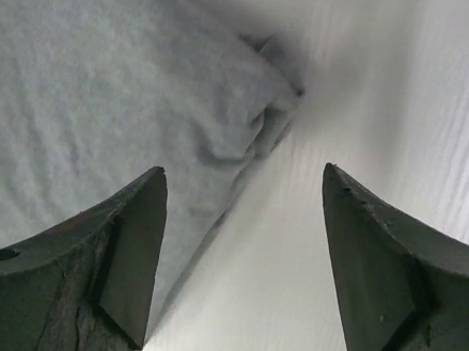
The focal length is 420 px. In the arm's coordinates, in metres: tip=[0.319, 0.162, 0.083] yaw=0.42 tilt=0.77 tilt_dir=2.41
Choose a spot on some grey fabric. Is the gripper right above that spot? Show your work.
Grey fabric: at (69, 76)
Going straight down, the gripper lands at: (296, 134)
Error right in the image ≈ -0.127 m
Error up in the image ≈ 0.026 m
Image right, in the arm's axes = (cos(yaw), sin(yaw)) = (cos(0.42), sin(0.42)) = (0.913, 0.408)
Image up, in the arm's axes = (-sin(yaw), cos(yaw)) = (-0.408, 0.913)
Move = error right × image right + error up × image up = -0.127 × (0.913, 0.408) + 0.026 × (-0.408, 0.913) = (-0.127, -0.028) m
Target = tip + move = (0.319, 0.162) + (-0.127, -0.028) = (0.192, 0.134) m
Distance to move = √((-0.127)² + (-0.028)²) = 0.130 m
Lined up (within 0.02 m)? 0.130 ≥ 0.02, so no
